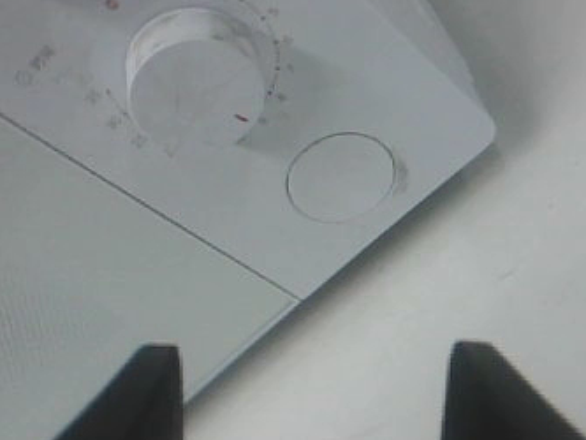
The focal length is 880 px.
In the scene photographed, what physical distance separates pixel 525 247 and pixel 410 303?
0.045 metres

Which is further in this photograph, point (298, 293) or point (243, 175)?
point (298, 293)

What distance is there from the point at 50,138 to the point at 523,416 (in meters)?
0.190

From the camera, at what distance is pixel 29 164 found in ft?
0.854

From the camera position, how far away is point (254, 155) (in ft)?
0.881

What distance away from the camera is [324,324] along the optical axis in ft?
1.059

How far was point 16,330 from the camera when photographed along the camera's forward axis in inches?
11.86

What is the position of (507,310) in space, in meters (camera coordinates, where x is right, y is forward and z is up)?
(0.064, 0.263, -0.027)

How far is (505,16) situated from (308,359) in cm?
15.3

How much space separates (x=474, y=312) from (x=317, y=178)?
0.064 m

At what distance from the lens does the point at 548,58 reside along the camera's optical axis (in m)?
0.309

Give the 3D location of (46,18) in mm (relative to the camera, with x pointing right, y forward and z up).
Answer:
(-65, 231, 53)

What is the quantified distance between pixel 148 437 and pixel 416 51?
0.182m

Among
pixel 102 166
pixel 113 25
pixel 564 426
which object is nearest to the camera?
pixel 564 426

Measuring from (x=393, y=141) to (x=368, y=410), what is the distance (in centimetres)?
8.6

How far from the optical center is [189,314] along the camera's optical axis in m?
0.307

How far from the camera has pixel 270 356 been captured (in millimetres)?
337

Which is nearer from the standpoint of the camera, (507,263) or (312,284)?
(507,263)

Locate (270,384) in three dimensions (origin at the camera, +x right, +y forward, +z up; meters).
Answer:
(-0.008, 0.328, -0.061)

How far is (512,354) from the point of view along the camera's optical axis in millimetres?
254

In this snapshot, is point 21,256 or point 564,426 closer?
point 564,426

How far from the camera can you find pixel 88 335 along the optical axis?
307mm

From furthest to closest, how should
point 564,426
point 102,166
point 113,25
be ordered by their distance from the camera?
point 102,166 > point 113,25 > point 564,426
